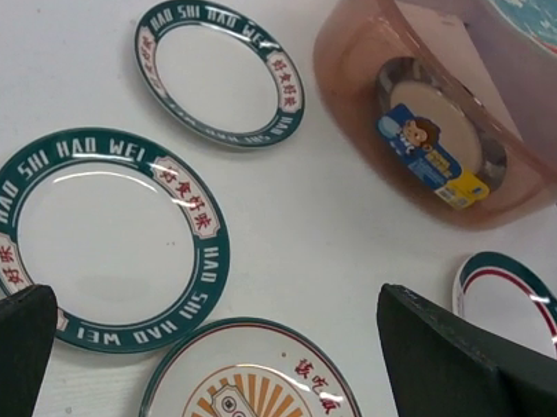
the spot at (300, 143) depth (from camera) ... 23.9in
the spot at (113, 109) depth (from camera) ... 19.7in
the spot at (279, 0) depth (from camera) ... 28.4in
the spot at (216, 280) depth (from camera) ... 17.7in
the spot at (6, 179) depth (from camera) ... 15.5in
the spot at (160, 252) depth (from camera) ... 17.6in
